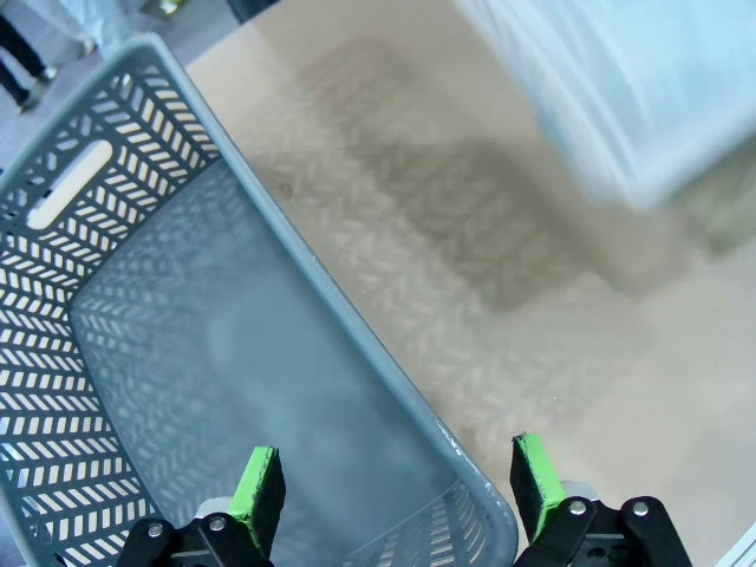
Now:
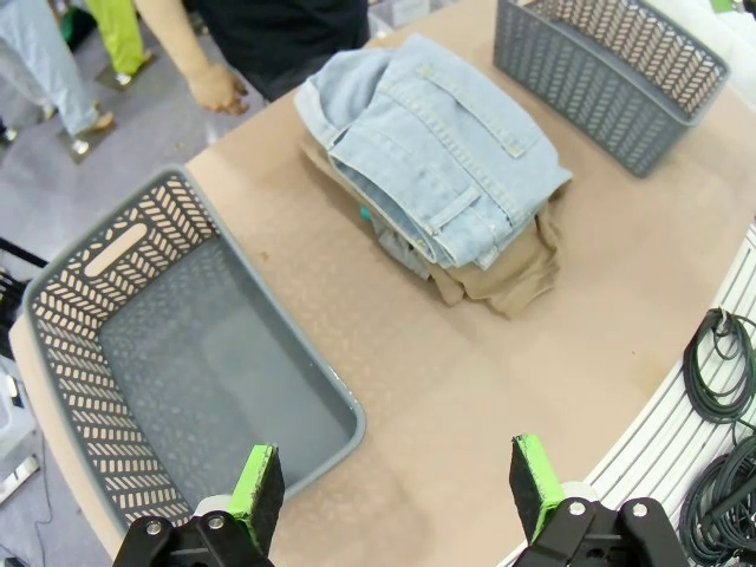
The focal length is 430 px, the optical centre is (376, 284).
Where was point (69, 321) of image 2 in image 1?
[19, 297]
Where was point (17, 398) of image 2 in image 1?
hidden
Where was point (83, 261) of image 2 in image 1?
[20, 207]
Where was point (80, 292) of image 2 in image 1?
[28, 253]
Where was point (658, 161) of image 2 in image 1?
out of view
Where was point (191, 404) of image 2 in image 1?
[189, 424]
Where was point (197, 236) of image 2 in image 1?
[197, 156]
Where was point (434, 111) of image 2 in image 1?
out of view
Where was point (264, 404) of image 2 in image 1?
[298, 436]
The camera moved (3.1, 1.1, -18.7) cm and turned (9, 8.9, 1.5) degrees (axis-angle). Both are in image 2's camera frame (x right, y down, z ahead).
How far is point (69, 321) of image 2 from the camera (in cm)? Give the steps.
In image 1: (19, 297)
Lens distortion: too large to triangulate
Depth ~ 38.5 cm
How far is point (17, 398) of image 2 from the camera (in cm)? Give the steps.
In image 1: hidden, so can't triangulate
Depth ~ 121.1 cm
